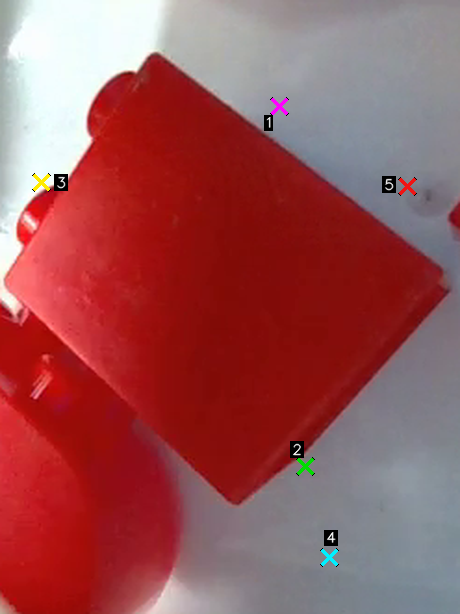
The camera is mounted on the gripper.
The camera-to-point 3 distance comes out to 4.8 in.
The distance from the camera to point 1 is 4.2 in.
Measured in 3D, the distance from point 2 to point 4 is 0.5 in.
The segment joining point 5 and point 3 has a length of 2.3 in.
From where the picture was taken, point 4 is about 4.1 in away.
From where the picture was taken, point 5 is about 4.0 in away.
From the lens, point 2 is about 4.2 in away.
